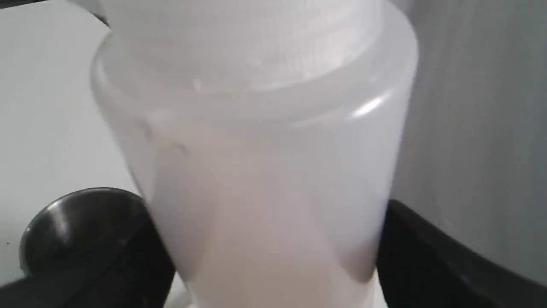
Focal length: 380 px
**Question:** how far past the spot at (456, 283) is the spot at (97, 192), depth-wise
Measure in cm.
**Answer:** 23.1 cm

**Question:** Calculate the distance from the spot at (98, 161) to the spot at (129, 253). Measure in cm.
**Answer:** 44.0 cm

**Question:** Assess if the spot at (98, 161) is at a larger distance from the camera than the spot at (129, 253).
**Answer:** Yep

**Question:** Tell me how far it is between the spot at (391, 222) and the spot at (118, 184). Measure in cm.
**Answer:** 42.2 cm

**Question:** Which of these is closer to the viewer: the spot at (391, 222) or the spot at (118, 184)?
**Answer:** The spot at (391, 222)

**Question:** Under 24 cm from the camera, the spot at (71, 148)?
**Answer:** Nope

